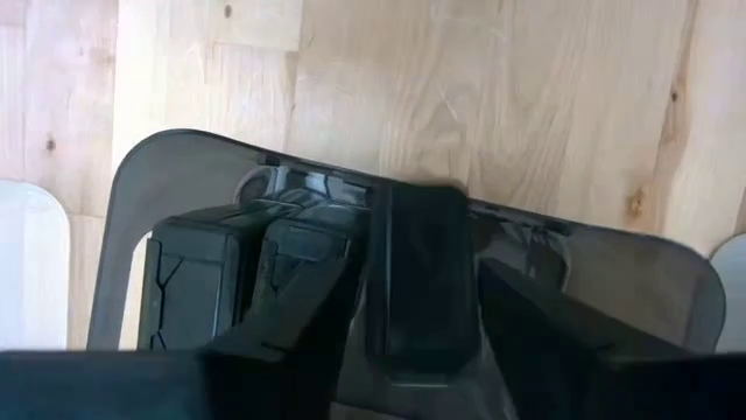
to reach the dark tin near (419, 274) the gripper should move how much each direction in its frame
Report lengths in inches. Reply in plain English. -> Looks like 0.0 inches to the right, 0.3 inches up and 0.5 inches back.
